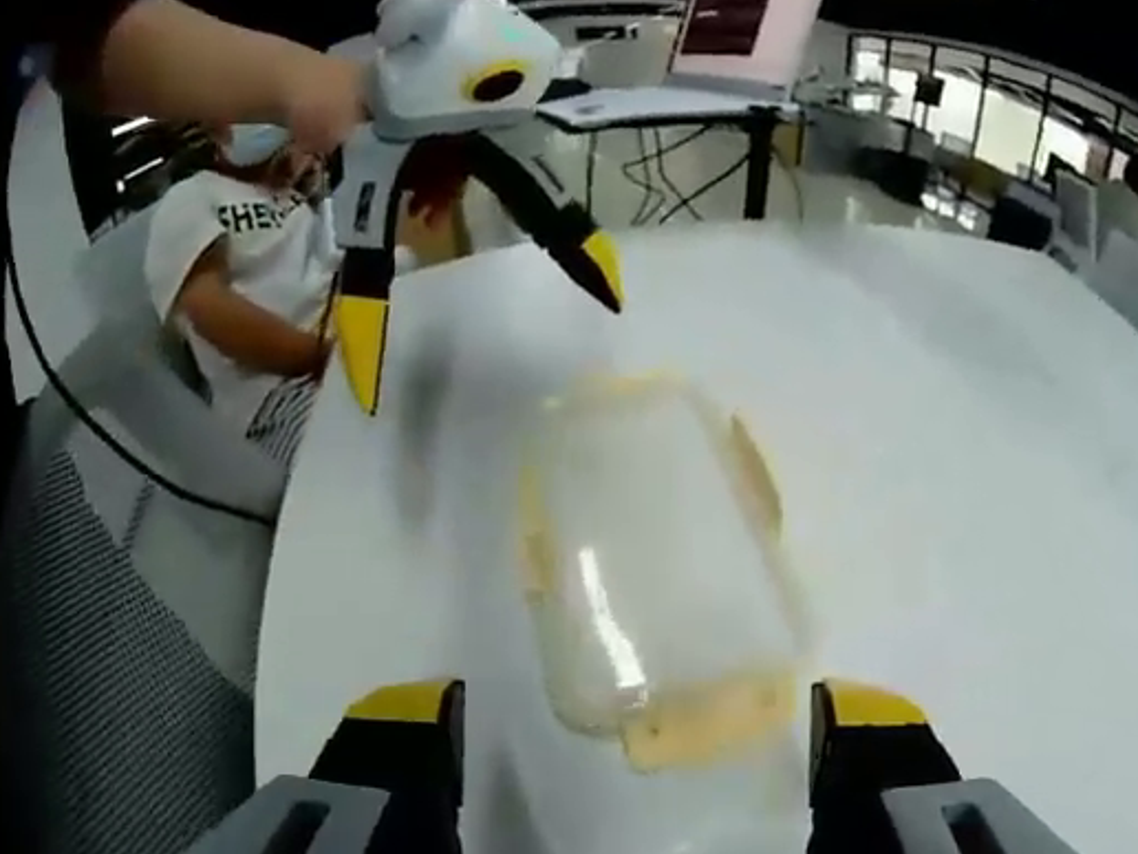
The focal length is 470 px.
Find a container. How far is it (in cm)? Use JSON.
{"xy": [651, 572], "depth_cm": 19.5}
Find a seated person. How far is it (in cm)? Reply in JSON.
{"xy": [256, 276], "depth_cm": 49.3}
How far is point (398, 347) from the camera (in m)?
0.33
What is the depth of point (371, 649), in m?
0.17
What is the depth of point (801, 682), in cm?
15.9
